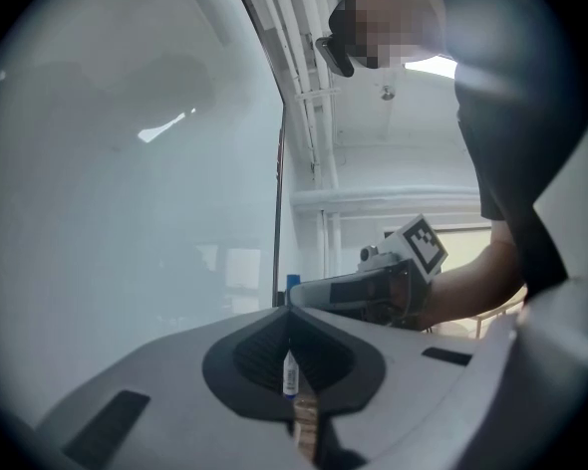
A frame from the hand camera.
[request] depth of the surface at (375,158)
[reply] That's 207.0 centimetres.
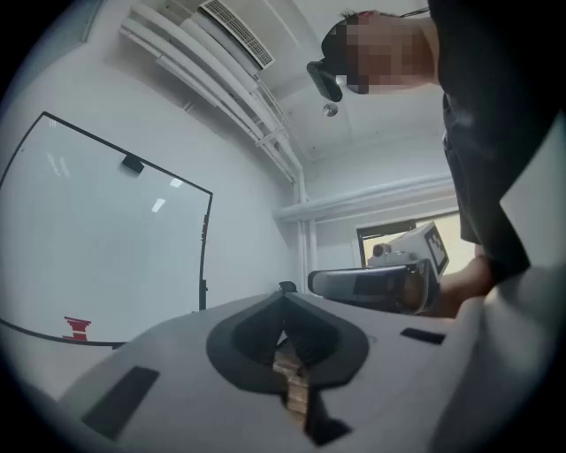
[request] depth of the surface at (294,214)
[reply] That's 208.7 centimetres.
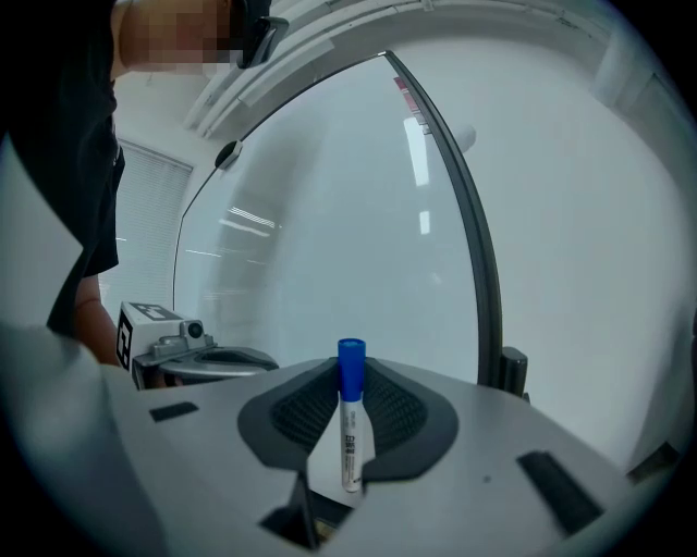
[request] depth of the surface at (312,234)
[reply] That's 20.2 centimetres.
